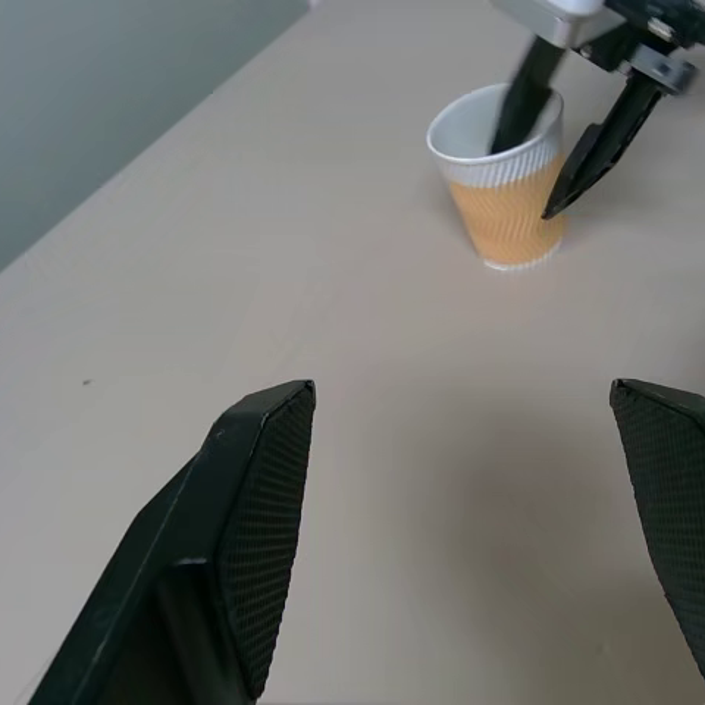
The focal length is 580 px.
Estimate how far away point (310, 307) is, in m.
0.400
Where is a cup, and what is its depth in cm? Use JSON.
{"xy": [500, 191], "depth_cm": 30.8}
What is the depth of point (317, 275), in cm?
41.9
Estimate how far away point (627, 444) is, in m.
0.101
